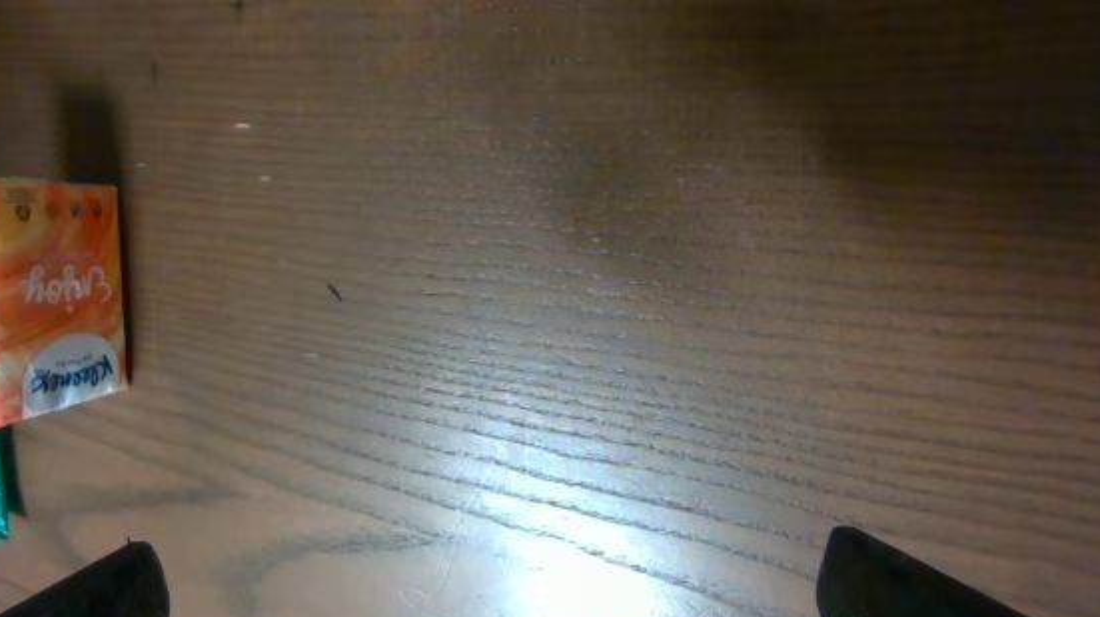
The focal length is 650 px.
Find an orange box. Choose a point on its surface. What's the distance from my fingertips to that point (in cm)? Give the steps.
Where the fingertips would meet: pixel (477, 594), depth ≈ 9.5 cm
Orange box: pixel (16, 236), depth ≈ 19.2 cm
Forward = object depth - fingertip depth = 19.2 - 9.5 = 9.7 cm
Right of the fingertips ≈ -13.8 cm
Down from the fingertips ≈ -7.1 cm
Straight-line distance = √(forward² + right² + down²) = √(9.7² + (-13.8)² + (-7.1)²) = 18.3 cm
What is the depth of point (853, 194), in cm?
15.6
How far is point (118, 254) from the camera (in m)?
0.227
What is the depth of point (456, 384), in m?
0.199
